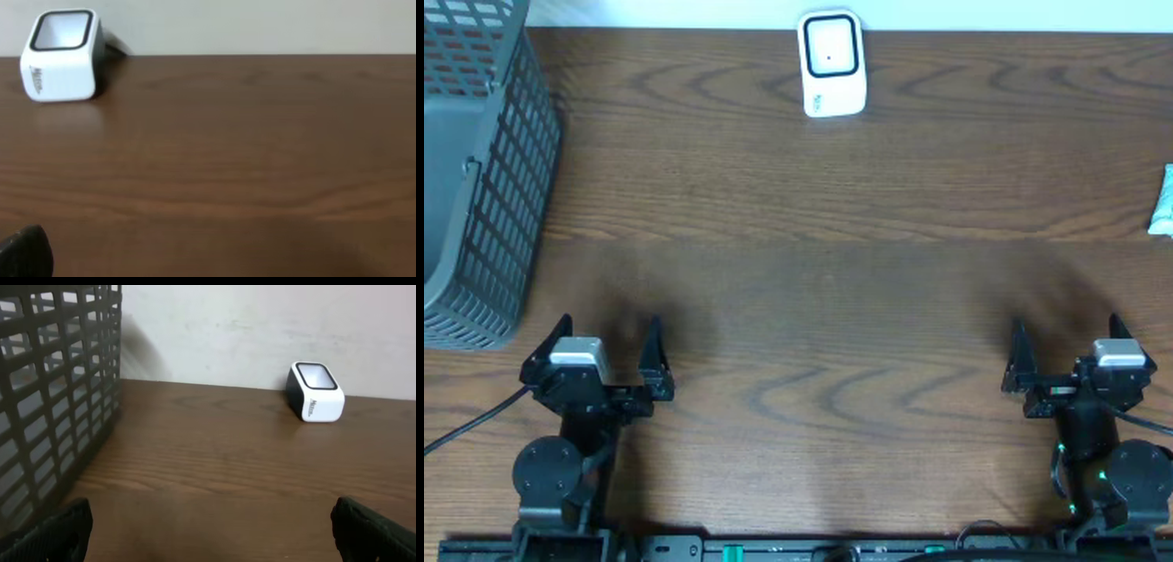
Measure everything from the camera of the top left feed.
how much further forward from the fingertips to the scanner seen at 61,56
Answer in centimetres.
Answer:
About 35.9 cm along the axis.
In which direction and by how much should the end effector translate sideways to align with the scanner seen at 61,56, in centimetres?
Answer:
20.5 cm left to line up with the scanner seen at 61,56.
